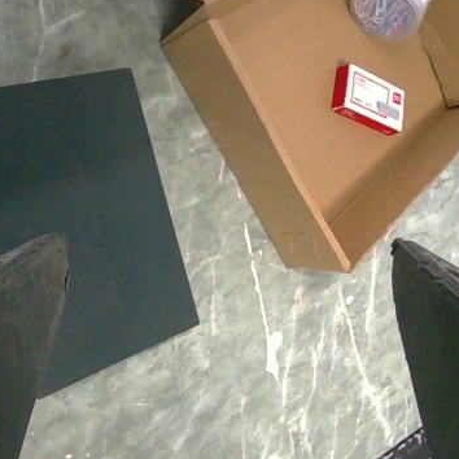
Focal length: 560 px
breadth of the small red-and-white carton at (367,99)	0.043 m
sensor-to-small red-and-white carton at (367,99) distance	0.454 m
